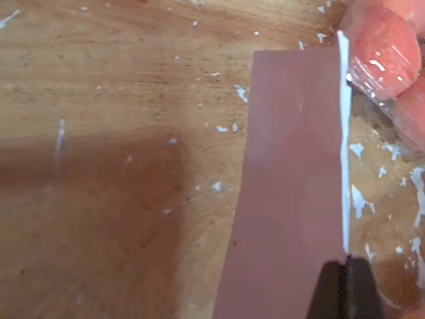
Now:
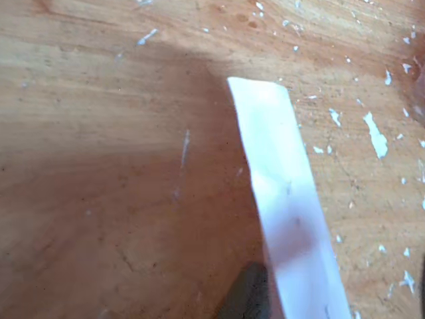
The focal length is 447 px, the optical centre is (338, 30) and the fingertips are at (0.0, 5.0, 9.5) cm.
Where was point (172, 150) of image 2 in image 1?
[43, 143]
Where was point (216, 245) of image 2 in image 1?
[101, 241]
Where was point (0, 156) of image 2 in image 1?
out of view
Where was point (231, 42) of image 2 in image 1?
[116, 21]
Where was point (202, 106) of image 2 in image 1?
[81, 92]
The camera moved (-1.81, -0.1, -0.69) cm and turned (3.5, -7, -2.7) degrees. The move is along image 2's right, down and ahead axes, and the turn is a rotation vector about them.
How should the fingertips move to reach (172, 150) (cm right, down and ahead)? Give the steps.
In image 1: (43, 143)
Lens distortion: small
With the camera's turn undone = (43, 143) rotated by (-3.5, 7, 2.7) degrees = (107, 151)
Shift in x = 107 - 172 = -65 px
Pixels from centre = 107 - 338 = -231 px
Depth = (focal length * move right - pixels from centre * move ahead) / shift = (447 * (-1.81) - (-231) * (-0.69)) / (-65) = (-809.07 - 159.39) / (-65) = -968.46 / (-65) = 14.9 cm
Right of the camera ≈ -5.5 cm
Down from the camera ≈ 3.8 cm
Offset = (right, down, depth) - fingertips = (-5.5, 3.8, 14.9) - (0.0, 5.0, 9.5) = (-5.5, -1.2, 5.4) cm
Would closing now pinch that exact spot? no
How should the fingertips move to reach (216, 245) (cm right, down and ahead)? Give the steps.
In image 1: (101, 241)
Lens distortion: small
With the camera's turn undone = (101, 241) rotated by (-3.5, 7, 2.7) degrees = (151, 252)
Shift in x = 151 - 216 = -65 px
Pixels from centre = 151 - 338 = -187 px
Depth = (focal length * move right - pixels from centre * move ahead) / shift = (447 * (-1.81) - (-187) * (-0.69)) / (-65) = (-809.07 - 129.03) / (-65) = -938.1 / (-65) = 14.4 cm
Right of the camera ≈ -3.9 cm
Down from the camera ≈ 6.5 cm
Offset = (right, down, depth) - fingertips = (-3.9, 6.5, 14.4) - (0.0, 5.0, 9.5) = (-3.9, 1.5, 4.9) cm
Would closing now pinch that exact spot? no
